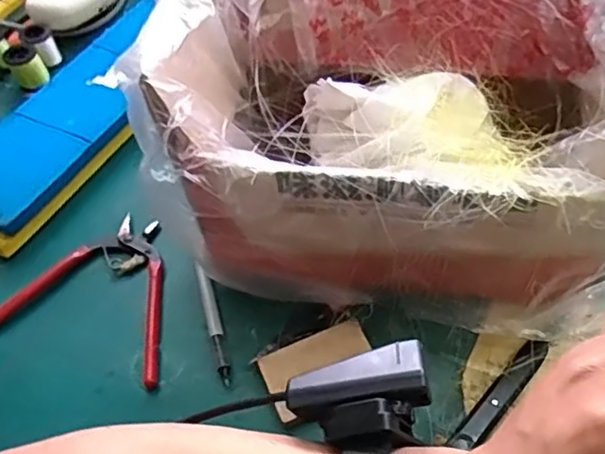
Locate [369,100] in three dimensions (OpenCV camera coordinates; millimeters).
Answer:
(47, -83, 404)

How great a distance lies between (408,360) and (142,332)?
218 mm

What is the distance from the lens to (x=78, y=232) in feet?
1.610

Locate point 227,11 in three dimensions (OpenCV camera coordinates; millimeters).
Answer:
(-44, -132, 401)

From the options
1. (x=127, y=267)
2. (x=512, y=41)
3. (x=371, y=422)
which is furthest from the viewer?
(x=127, y=267)

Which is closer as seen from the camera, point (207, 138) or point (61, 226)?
point (207, 138)

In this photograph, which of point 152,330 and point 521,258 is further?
point 152,330

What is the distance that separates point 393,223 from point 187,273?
18.9cm

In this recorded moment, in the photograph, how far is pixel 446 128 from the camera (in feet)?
1.333

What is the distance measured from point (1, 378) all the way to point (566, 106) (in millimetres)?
429

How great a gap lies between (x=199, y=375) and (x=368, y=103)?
0.702 feet

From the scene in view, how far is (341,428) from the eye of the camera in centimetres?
26.8

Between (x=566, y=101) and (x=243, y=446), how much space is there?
12.40 inches

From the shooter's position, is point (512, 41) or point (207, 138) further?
point (512, 41)

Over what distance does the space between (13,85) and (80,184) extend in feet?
0.491

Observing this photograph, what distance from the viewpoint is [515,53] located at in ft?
1.320

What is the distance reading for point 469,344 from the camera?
15.37 inches

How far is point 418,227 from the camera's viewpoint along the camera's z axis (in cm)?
32.0

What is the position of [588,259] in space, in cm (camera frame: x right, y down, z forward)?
(16.8, 1.8, 32.7)

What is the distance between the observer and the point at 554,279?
33.4cm

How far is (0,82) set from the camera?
0.603 m

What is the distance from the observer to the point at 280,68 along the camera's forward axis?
1.448 feet

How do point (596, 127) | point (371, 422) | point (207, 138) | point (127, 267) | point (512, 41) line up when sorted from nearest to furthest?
point (371, 422)
point (596, 127)
point (207, 138)
point (512, 41)
point (127, 267)
